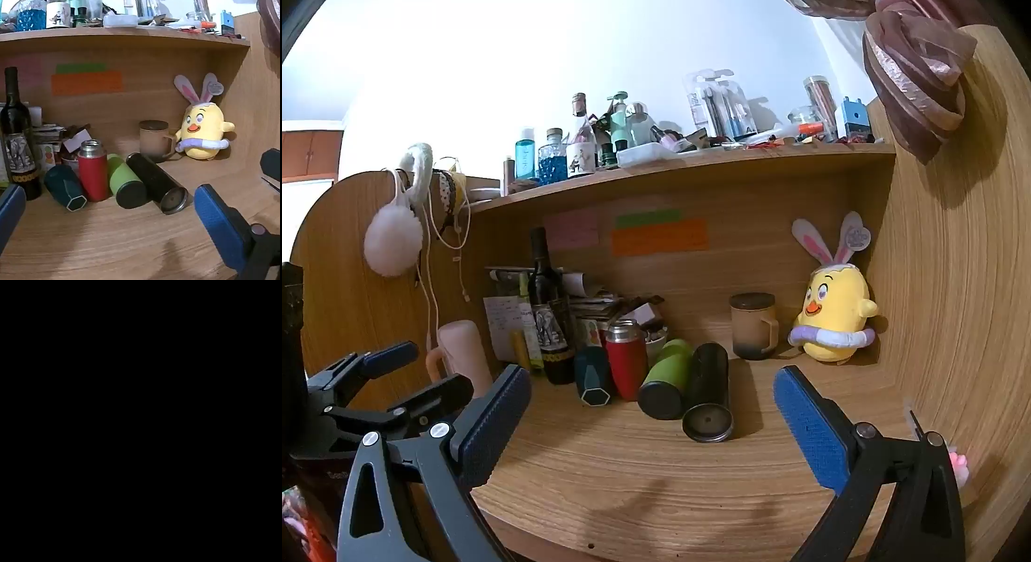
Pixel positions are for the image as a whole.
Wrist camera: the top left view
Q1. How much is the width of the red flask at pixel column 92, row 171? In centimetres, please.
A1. 6.0 cm

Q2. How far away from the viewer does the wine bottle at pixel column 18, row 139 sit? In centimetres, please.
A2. 38.7 cm

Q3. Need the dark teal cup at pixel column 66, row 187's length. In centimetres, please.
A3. 10.5 cm

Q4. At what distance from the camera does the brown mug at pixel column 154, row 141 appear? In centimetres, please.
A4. 58.2 cm

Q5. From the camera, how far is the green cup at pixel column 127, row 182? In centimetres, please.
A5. 38.2 cm

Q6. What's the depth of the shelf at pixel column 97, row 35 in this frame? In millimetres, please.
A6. 363 mm

